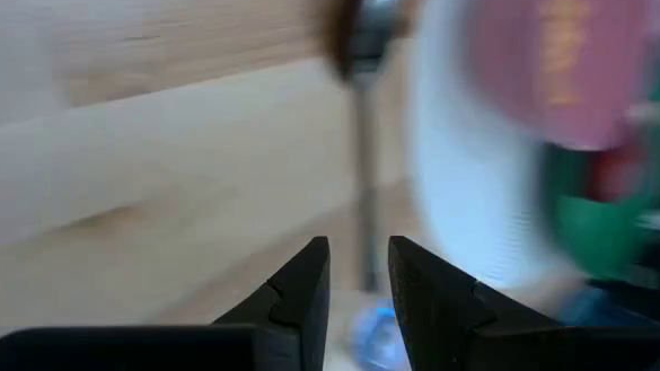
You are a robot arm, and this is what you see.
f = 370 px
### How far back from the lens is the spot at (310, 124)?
20 centimeters.

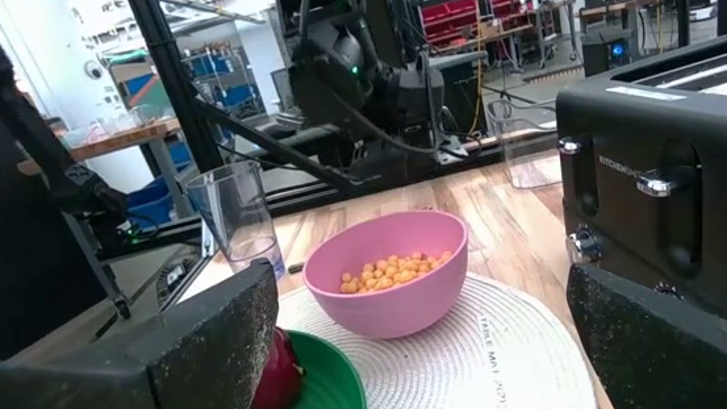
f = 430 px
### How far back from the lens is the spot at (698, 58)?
39 centimeters.

